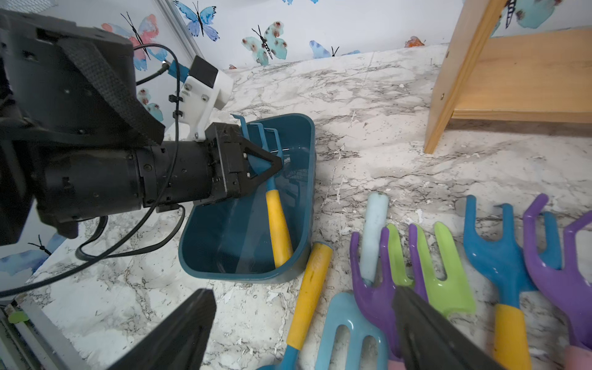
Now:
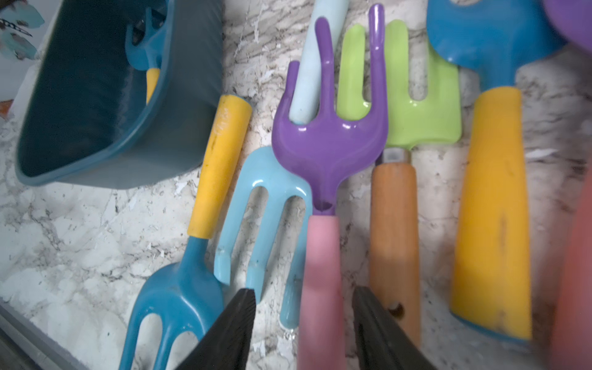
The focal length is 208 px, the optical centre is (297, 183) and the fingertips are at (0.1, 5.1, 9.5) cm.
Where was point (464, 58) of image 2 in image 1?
[485, 272]
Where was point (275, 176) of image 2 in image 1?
[355, 318]
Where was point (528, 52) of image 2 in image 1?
[523, 286]
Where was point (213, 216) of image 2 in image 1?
[305, 332]
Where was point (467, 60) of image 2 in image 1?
[488, 274]
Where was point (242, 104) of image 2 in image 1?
[330, 250]
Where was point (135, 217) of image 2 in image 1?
[229, 310]
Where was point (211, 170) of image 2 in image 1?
[309, 297]
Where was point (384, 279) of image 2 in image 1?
out of view
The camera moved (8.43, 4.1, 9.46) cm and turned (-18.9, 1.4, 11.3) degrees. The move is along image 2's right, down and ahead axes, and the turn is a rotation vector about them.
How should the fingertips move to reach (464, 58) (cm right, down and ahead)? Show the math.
Same point in image 1: (485, 272)
Lens distortion: small, but non-square pixels can throw off triangulation
Depth by eye ~ 11.4 cm
Right of the camera ~ 9.2 cm
Down from the camera ~ -6.5 cm
From the fingertips = (right, down, depth) - fingertips = (9.2, -6.5, 11.4) - (0.1, 5.1, 9.5) = (9.1, -11.6, 1.9) cm
Between the fingers? no
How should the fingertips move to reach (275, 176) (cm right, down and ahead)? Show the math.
Same point in image 1: (355, 318)
Lens distortion: small
With the camera's turn undone = (355, 318) rotated by (18.9, -1.4, -11.3) degrees = (358, 224)
Parallax in x = 358 - 275 = 83 px
Pixels from centre = 358 - 297 = 61 px
Depth = (focal length * move right - pixels from centre * move ahead) / parallax = (208 * 8.43 - 61 * 9.46) / 83 = (1753.44 - 577.06) / 83 = 1176.38 / 83 = 14.2 cm
Right of the camera = (x - centre x) * depth / focal length = (275 - 297) * 14.2 / 208 = -1.5 cm
Down from the camera = (y - centre y) * depth / focal length = (176 - 183) * 14.2 / 208 = -0.5 cm
From the fingertips = (right, down, depth) - fingertips = (-1.5, -0.5, 14.2) - (0.1, 5.1, 9.5) = (-1.6, -5.6, 4.7) cm
Between the fingers? no
